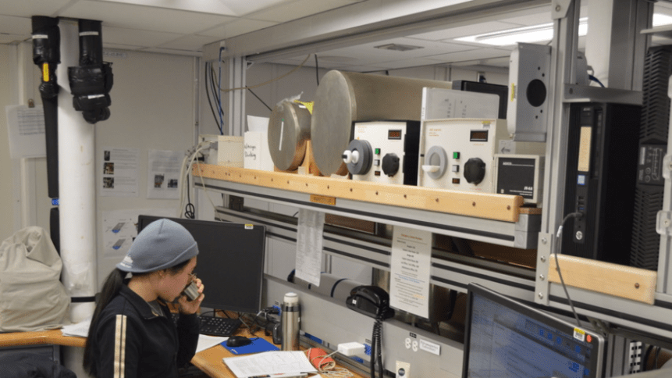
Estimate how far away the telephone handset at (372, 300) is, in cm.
257.8
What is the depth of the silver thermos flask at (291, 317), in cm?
297.9
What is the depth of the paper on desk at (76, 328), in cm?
320.5
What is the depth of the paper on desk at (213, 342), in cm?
313.7
